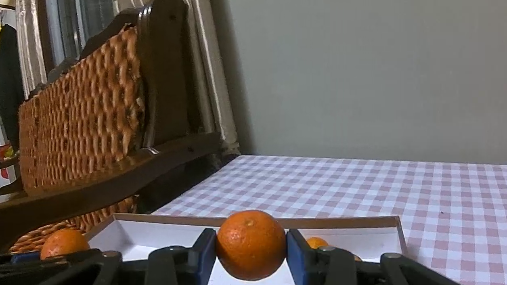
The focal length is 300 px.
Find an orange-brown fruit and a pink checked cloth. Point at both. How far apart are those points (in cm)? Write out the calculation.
Orange-brown fruit: at (250, 240), depth: about 13.0 cm
Pink checked cloth: at (501, 229), depth: about 23.3 cm
Offset across the image: about 27.1 cm
Depth offset = 23.3 - 13.0 = 10.3 cm
Distance = sqrt(offset across the image^2 + depth offset^2) = sqrt(27.1^2 + 10.3^2) = 29.0 cm
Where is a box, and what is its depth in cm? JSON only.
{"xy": [134, 235], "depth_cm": 34.9}
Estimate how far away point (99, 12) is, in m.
1.112
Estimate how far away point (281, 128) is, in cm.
64.0
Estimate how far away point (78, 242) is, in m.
0.184
